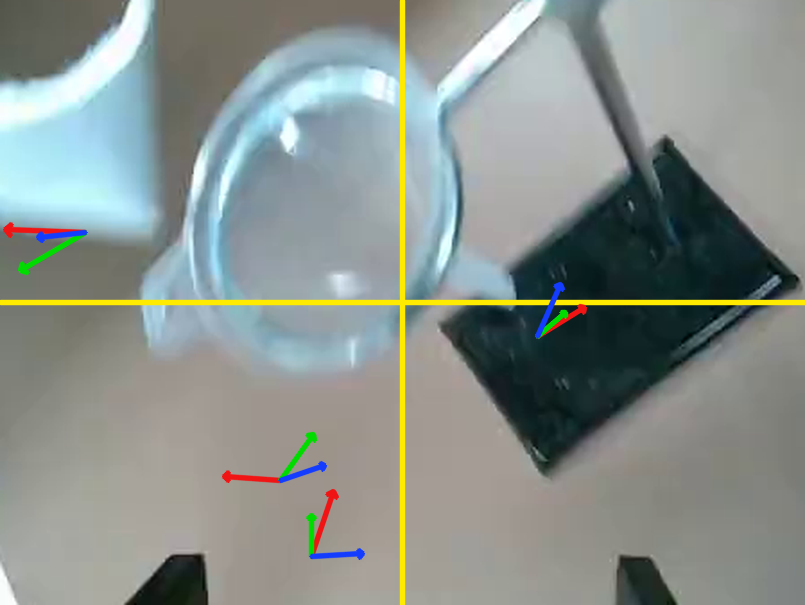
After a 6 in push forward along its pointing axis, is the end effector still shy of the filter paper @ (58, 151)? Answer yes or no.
No.
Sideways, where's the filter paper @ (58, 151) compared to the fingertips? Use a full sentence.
To be in line with the filter paper @ (58, 151), the fingertips should slide 4.4 in to the left.
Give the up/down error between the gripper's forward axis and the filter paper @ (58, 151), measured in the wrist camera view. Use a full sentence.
The up/down offset of the filter paper @ (58, 151) from the tool axis, in the gripper's own frame, is 4.0 in up.
